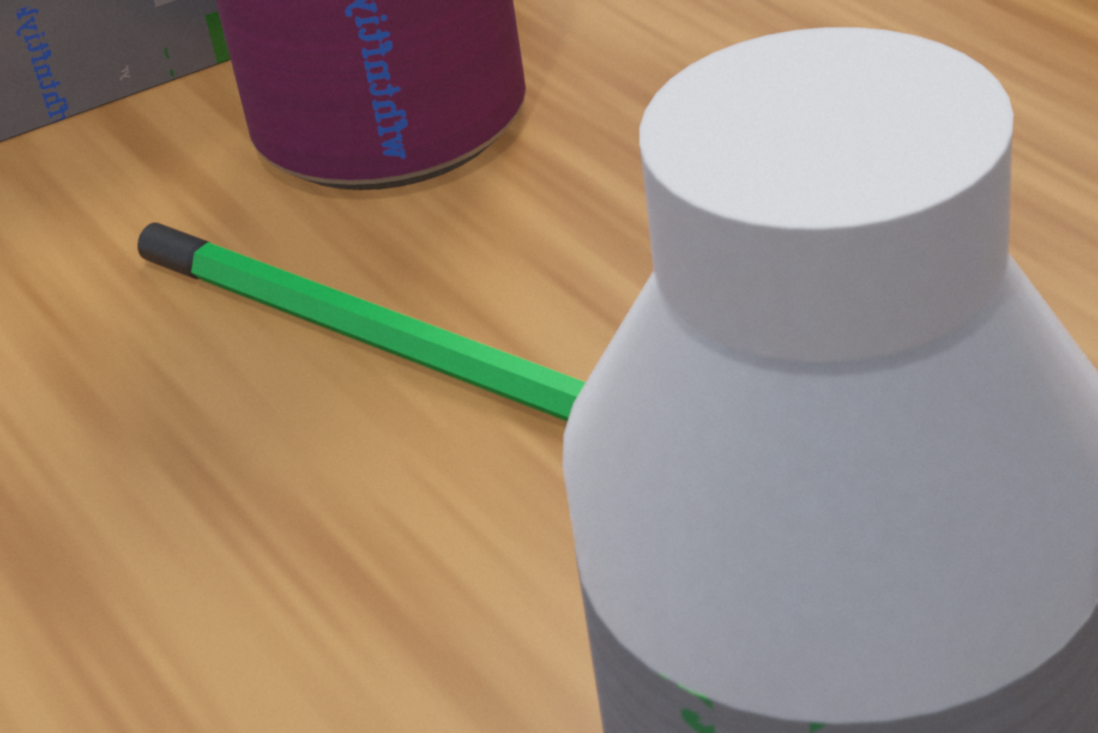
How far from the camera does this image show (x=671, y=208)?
15.8cm

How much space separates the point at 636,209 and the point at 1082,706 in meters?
0.18

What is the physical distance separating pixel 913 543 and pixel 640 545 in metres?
0.02

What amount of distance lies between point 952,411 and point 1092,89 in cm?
21.6

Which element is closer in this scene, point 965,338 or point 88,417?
point 965,338

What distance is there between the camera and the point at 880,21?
38.9cm

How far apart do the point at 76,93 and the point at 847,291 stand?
271 millimetres

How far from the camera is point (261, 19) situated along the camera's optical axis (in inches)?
13.48

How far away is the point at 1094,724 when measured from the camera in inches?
7.48

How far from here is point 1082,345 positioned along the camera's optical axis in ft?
1.00

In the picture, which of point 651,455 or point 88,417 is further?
point 88,417

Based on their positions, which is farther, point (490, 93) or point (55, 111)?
point (55, 111)

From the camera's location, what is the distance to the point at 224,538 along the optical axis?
0.968 ft

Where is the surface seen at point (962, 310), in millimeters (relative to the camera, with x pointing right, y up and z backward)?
(33, 4, -160)

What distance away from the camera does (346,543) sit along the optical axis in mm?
291

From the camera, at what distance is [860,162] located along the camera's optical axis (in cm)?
15.7

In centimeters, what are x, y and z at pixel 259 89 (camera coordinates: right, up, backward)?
(-5.1, 4.9, -35.5)
